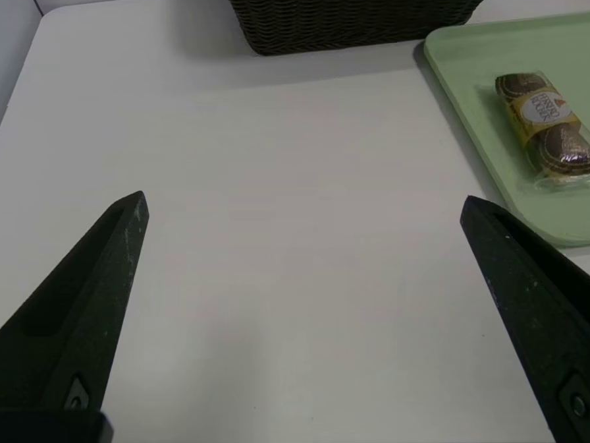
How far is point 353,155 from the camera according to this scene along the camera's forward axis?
0.36 metres

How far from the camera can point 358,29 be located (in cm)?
43.3

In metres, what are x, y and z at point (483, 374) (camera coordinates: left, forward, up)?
(-0.112, 0.259, -0.091)

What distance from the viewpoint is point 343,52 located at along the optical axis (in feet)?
1.48

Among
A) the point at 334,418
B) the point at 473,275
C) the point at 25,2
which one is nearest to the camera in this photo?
the point at 334,418

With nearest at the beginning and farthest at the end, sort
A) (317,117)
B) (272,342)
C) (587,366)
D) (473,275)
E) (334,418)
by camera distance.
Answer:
(587,366), (334,418), (272,342), (473,275), (317,117)

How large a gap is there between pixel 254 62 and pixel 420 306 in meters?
0.30

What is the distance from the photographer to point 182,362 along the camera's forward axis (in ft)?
0.86

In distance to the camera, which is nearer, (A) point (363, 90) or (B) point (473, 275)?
(B) point (473, 275)

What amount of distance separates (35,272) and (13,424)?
0.29m

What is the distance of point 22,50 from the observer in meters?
0.47

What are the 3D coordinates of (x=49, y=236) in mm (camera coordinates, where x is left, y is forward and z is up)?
(191, 318, -11)

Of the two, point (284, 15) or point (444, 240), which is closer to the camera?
point (444, 240)

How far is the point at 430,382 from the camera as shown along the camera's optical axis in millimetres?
257

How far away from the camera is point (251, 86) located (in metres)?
0.42

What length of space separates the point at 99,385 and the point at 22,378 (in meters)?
0.02

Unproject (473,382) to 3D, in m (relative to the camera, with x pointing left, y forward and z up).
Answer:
(-0.105, 0.257, -0.095)

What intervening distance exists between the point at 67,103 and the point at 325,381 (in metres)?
0.36

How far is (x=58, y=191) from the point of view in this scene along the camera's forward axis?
343mm

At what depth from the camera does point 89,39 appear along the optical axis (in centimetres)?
47.2

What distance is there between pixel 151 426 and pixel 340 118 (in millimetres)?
288

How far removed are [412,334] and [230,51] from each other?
34.3 centimetres

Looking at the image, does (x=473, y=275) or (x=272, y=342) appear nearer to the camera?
(x=272, y=342)
